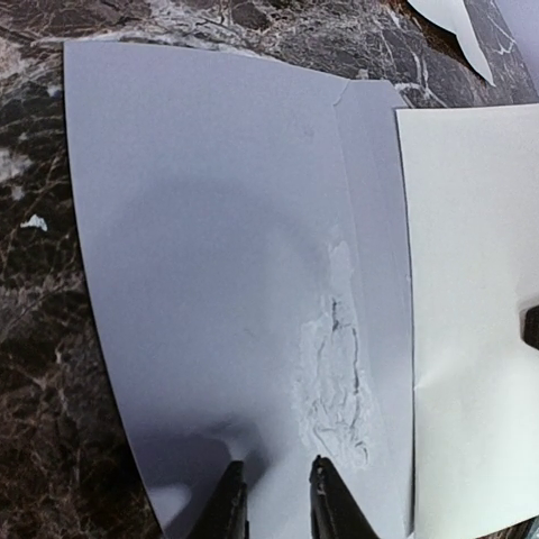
In the tool frame, the whole grey sheet located at <237, 180> is offset from the fingertips by 1.2 centimeters left, 6.7 centimeters up and 4.4 centimeters forward.
With respect to the fingers, the marble located at <27, 455> is located on the left.
The distance between the lens and the marble located at <27, 455> is 6.6 centimeters.
